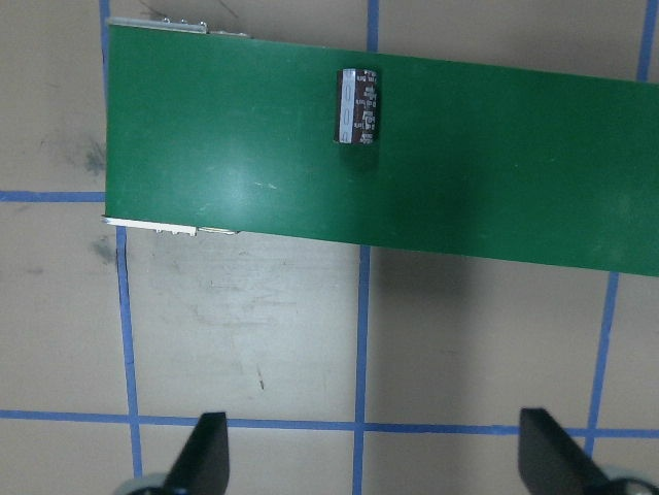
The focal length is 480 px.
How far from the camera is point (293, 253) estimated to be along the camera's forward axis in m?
0.469

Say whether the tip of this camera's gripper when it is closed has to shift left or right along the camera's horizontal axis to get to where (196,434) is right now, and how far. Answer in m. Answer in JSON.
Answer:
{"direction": "left", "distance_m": 0.050}

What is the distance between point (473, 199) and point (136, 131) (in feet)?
0.906

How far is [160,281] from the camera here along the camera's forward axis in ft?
1.570

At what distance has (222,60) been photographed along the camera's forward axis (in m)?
0.371

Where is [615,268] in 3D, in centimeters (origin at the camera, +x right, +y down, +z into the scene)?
(23.1, 1.8, 39.1)

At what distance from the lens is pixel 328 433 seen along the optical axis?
50.5 centimetres

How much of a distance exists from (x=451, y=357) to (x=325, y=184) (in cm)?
22.9

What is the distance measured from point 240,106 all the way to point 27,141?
9.24 inches

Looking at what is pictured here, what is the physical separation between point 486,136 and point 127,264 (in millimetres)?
358

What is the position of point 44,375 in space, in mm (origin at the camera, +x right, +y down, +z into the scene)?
(-307, 137, 503)

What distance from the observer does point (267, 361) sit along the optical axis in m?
0.492

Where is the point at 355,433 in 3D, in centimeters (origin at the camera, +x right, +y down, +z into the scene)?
(2.3, 19.8, 50.4)

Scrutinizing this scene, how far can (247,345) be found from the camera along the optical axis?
48.9 centimetres

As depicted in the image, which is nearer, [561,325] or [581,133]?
[581,133]

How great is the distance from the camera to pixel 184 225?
39.4 cm

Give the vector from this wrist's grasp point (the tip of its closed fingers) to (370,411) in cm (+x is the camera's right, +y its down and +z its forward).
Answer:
(2.6, 11.5, 33.9)

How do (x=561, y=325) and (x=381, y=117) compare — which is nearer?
(x=381, y=117)

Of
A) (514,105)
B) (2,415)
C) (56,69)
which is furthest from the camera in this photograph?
(2,415)

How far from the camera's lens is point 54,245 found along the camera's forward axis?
0.475 metres

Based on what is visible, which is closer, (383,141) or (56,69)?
(383,141)

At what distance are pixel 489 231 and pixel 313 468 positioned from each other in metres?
0.319

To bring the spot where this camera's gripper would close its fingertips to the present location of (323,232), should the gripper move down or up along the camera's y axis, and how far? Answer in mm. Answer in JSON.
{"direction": "up", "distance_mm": 70}

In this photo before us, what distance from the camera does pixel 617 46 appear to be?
0.423m

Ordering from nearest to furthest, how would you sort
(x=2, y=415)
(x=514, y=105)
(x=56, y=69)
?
(x=514, y=105) → (x=56, y=69) → (x=2, y=415)

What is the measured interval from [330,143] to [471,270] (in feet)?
0.635

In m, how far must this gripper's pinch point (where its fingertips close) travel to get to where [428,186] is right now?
0.255
